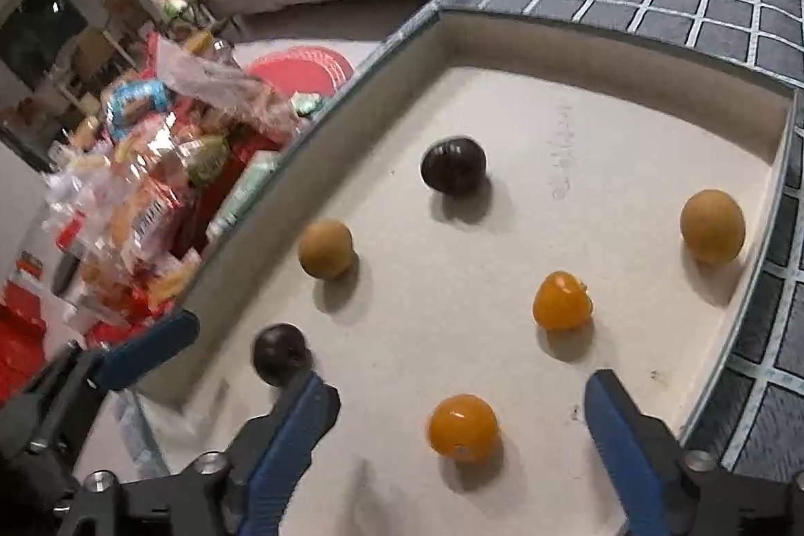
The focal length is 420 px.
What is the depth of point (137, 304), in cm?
46.2
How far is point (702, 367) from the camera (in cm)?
12.5
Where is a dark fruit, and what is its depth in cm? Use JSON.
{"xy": [454, 165], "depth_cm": 17.5}
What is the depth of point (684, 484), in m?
0.065
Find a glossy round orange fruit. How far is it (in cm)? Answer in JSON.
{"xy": [462, 429], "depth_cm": 12.5}
